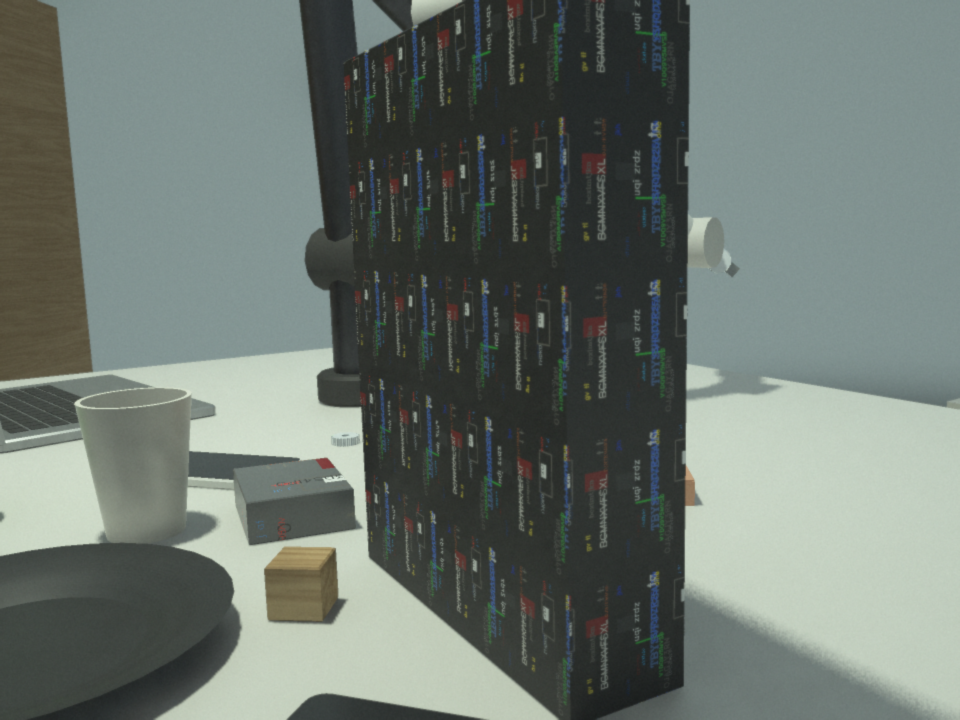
I'd like the distance from the camera to the surface at (667, 415). A rough figure will do.
34 cm.
Could you estimate how far the cup at (139, 460) is from the camera? A rough figure will do.
54 cm.
Compute the depth of the gear at (345, 439) in camera coordinates. A rough figure will do.
79 cm.
what is distance of the block at (301, 584) to the camera
A rough figure will do.
43 cm.
Which object lies further away from the lens, the box at (293, 500) or the surface at (351, 469)?
The surface at (351, 469).
